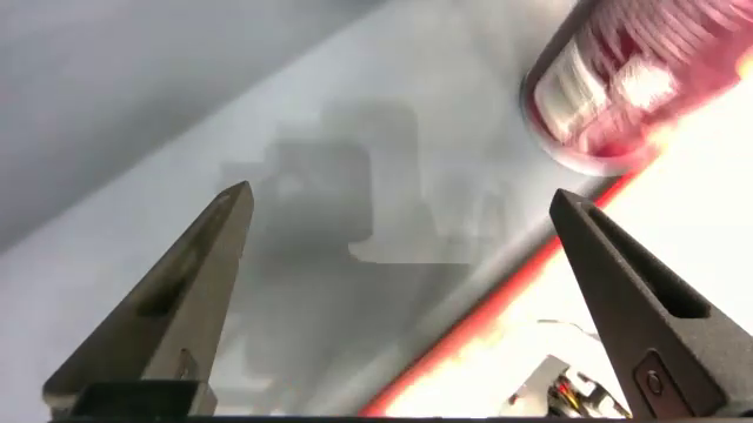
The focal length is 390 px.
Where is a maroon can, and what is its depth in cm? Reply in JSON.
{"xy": [639, 59], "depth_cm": 12.1}
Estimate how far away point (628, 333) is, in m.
0.09
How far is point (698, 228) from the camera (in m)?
0.18
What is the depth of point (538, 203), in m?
0.17
